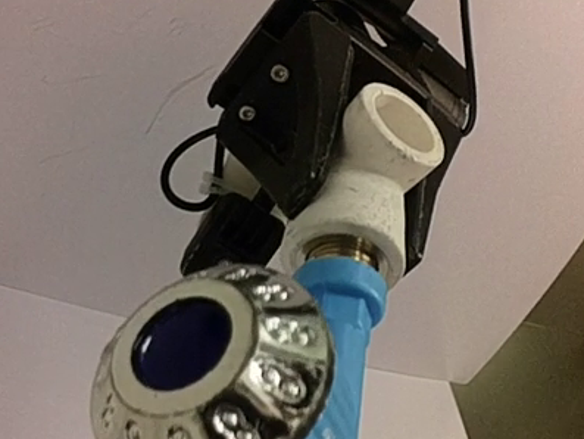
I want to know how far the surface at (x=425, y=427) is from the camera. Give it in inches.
33.0 inches
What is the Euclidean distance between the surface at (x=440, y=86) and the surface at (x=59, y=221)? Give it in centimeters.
54.8 centimeters
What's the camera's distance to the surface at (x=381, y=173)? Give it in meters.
0.153 meters
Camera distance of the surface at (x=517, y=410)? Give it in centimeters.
104.2 centimeters
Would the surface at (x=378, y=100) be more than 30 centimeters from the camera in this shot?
No
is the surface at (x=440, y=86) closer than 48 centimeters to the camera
Yes
